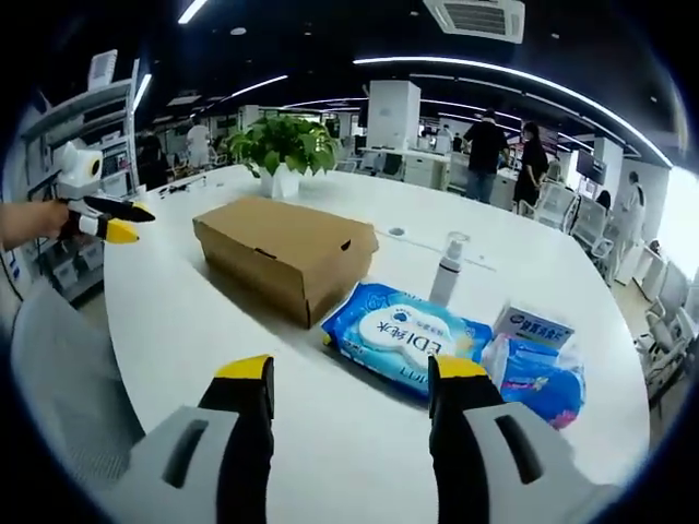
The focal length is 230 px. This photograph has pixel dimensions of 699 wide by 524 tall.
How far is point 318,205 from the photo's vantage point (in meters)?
0.695

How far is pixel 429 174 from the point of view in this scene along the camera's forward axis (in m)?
2.833

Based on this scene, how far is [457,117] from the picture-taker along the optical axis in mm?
4896

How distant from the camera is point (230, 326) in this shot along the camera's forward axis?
0.879 feet

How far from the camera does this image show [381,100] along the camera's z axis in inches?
179.45

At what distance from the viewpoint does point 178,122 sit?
3.919 m

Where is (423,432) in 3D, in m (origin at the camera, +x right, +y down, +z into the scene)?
(0.069, 0.166, 0.163)

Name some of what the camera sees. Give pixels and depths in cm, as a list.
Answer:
- white pump bottle (446,268): 26.5 cm
- potted plant (282,147): 63.8 cm
- small carton (533,325): 21.4 cm
- shoe box (286,246): 27.2 cm
- blue wipes pack (404,349): 21.5 cm

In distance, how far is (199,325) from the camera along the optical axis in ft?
0.852

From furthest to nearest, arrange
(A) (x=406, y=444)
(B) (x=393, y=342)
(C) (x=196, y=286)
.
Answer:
(C) (x=196, y=286) → (B) (x=393, y=342) → (A) (x=406, y=444)

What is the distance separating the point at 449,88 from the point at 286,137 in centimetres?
575.0

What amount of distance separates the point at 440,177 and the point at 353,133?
3.281 meters

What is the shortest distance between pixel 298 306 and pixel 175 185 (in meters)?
1.475

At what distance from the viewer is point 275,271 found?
257 millimetres

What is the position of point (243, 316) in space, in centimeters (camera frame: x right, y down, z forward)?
(-14.8, 8.1, 28.8)

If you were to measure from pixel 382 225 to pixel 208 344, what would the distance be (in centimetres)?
47.1

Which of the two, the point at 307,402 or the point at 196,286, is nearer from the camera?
the point at 307,402

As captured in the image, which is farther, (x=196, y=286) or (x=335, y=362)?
(x=196, y=286)
